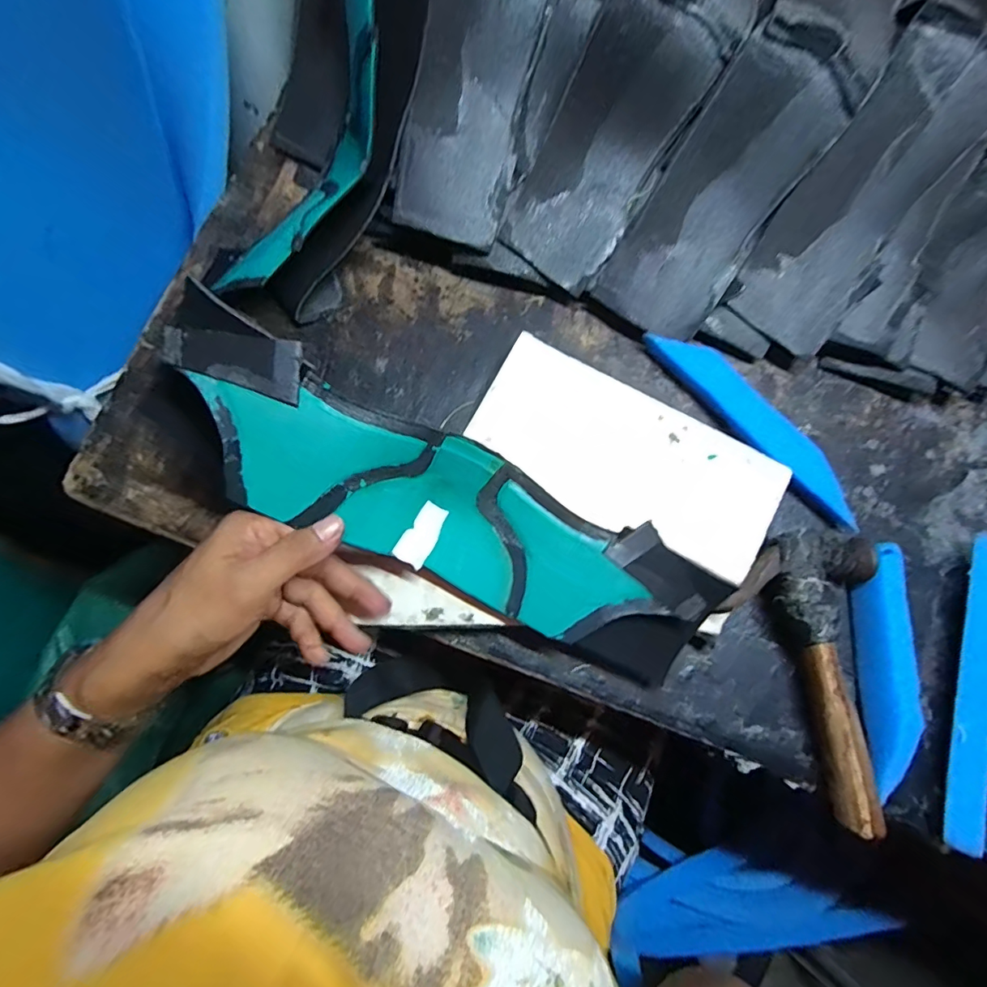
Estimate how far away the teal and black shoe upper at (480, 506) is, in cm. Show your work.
Opposite edges: (163, 360), (688, 641)
Physical size ≈ 37.2 cm
Apparent size = √((688 − 163)² + (641 − 360)²) = 595 px
Focal length ≈ 490 px
Depth = focal length × physical size ÷ apparent size = 490 × 37.2 ÷ 595 = 30.6 cm
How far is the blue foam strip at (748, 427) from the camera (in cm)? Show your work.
Opposite edges: (649, 334), (857, 531)
Physical size ≈ 21.7 cm
Apparent size = √((857 − 649)² + (531 − 334)²) = 286 px
Depth = focal length × physical size ÷ apparent size = 490 × 21.7 ÷ 286 = 37.2 cm
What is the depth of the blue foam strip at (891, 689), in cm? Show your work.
Opposite edges: (876, 549), (902, 780)
Physical size ≈ 15.7 cm
Apparent size = √((902 − 876)² + (780 − 549)²) = 232 px
Depth = focal length × physical size ÷ apparent size = 490 × 15.7 ÷ 232 = 33.2 cm
